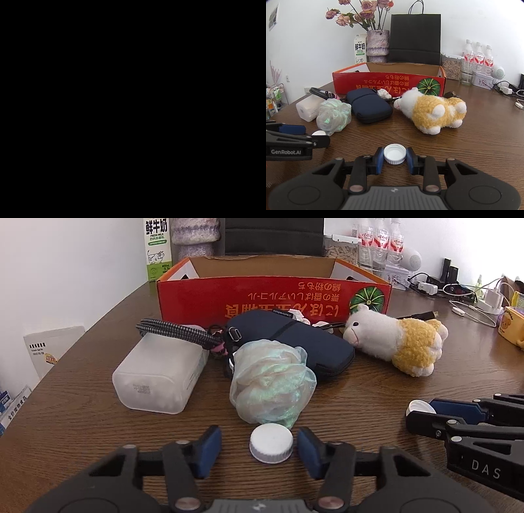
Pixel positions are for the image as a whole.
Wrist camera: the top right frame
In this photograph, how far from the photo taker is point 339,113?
0.640 ft

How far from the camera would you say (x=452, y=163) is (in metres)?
0.078

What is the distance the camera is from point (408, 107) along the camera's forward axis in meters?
0.216

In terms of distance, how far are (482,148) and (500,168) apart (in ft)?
0.159

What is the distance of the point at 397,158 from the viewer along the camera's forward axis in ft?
0.449

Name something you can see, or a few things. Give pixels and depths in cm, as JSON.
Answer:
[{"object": "red box", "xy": [388, 83], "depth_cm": 31.8}, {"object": "white cap", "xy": [395, 154], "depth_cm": 14.1}]

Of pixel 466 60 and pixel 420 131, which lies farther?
pixel 466 60

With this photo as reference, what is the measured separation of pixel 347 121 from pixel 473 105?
0.319 meters

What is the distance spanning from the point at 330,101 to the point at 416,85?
0.192m

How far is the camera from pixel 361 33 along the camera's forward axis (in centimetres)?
72.0

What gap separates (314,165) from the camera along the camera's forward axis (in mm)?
136

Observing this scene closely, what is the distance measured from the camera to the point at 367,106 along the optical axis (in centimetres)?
23.4

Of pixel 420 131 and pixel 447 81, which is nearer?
pixel 420 131

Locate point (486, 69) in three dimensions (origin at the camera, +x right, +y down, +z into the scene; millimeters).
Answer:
(473, -199, 534)

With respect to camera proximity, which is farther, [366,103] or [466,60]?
[466,60]

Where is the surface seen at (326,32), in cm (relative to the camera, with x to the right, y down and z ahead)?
(-51.4, -57.3, 77.2)

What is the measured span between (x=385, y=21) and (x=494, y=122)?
0.723m

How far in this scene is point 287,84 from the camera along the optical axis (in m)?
1.162
